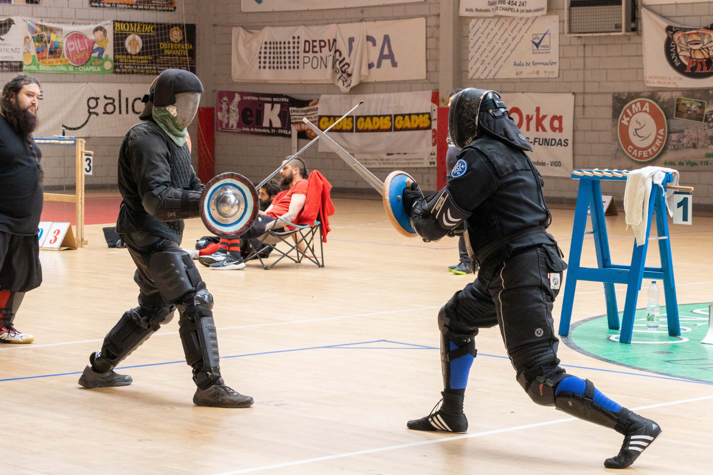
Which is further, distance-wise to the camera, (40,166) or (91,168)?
(91,168)

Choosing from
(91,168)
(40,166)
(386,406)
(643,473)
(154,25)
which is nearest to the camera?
(643,473)

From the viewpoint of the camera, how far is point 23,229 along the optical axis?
6670mm

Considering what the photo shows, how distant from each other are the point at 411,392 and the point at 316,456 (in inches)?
51.4

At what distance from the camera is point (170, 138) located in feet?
17.4

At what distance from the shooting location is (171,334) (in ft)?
23.7

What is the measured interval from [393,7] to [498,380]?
15.3m

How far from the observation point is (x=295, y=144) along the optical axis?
21.6 meters

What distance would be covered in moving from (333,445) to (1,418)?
161 centimetres

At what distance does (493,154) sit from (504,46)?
1500 centimetres

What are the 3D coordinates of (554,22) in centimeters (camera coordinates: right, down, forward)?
(339, -368, 1813)

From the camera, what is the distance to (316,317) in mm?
7943

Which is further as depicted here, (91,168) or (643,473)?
(91,168)

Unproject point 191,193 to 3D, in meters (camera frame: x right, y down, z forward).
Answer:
(-0.78, -0.21, 5.02)

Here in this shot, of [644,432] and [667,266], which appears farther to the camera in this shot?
[667,266]

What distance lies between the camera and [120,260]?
11201 mm

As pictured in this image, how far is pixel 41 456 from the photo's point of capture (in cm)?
426

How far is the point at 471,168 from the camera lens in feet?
13.8

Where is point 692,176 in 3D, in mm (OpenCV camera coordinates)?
(5375, -975, 16955)

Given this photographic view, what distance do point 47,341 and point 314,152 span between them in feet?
49.3

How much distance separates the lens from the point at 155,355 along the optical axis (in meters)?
6.50

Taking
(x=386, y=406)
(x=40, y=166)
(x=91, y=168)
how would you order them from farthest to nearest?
(x=91, y=168) → (x=40, y=166) → (x=386, y=406)

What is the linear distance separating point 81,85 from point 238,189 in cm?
1681
